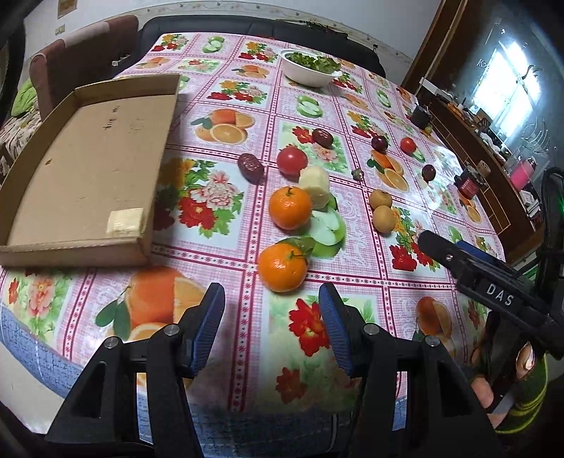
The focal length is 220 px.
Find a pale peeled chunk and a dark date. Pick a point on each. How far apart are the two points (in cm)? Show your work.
Pale peeled chunk: at (315, 181), depth ~ 18.6 cm
Dark date: at (250, 166), depth ~ 19.7 cm
Gap in the image plane ~ 6.1 cm
Depth gap = 19.7 - 18.6 = 1.1 cm
Distance = sqrt(gap in the image plane**2 + depth gap**2) = sqrt(6.1**2 + 1.1**2) = 6.2 cm
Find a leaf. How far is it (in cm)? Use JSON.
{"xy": [307, 243], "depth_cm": 15.0}
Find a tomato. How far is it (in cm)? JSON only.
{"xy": [292, 161], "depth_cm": 20.5}
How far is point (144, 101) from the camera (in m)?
0.25
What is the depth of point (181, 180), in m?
0.19
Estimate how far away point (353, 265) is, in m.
0.18
